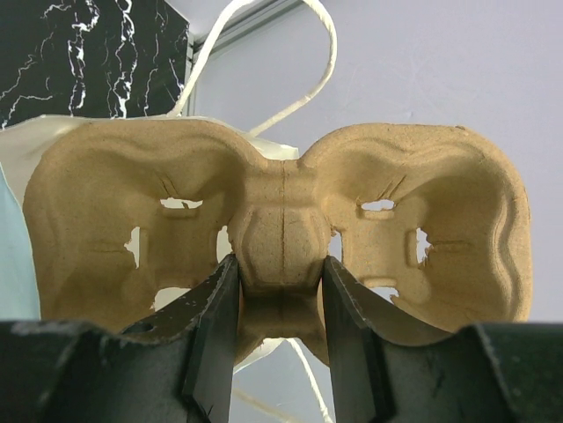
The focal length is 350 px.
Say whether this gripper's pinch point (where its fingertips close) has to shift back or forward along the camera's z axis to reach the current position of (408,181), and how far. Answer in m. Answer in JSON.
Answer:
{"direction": "forward", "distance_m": 0.019}

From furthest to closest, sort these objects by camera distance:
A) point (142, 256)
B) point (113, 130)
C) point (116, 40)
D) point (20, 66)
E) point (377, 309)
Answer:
point (116, 40)
point (20, 66)
point (142, 256)
point (113, 130)
point (377, 309)

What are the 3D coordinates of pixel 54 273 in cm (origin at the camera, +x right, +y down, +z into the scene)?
(-9.6, 2.4, 14.2)

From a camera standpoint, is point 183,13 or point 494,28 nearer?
point 494,28

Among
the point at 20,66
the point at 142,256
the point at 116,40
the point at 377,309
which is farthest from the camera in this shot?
the point at 116,40

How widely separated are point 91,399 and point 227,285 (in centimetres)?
6.8

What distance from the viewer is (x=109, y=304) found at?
0.163 m

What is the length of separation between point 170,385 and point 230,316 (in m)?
0.051

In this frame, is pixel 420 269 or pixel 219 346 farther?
pixel 420 269

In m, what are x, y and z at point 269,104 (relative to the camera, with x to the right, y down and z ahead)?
(-0.024, -0.170, 0.531)

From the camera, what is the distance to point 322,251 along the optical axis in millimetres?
145

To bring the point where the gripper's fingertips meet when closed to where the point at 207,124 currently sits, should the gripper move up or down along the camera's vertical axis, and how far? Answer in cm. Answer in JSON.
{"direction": "up", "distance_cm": 5.8}

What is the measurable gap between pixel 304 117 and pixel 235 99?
15.1 cm

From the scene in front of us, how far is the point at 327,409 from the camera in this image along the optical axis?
383mm

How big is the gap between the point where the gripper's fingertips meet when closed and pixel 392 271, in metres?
0.069

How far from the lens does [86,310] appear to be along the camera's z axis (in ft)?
0.504

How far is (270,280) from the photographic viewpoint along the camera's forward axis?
0.141 m

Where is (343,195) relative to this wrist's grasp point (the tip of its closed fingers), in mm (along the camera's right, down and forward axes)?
(33, -30, 32)

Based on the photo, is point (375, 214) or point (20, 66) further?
point (20, 66)

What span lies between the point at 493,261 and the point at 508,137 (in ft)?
0.838

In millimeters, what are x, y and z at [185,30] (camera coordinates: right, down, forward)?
(-173, -320, 592)

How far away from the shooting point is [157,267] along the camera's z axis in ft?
0.590

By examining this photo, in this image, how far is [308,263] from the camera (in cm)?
14.2

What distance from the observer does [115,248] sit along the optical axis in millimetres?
169

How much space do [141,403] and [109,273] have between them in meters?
0.132

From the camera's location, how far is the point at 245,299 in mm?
143

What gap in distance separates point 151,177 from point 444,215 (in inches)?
5.80
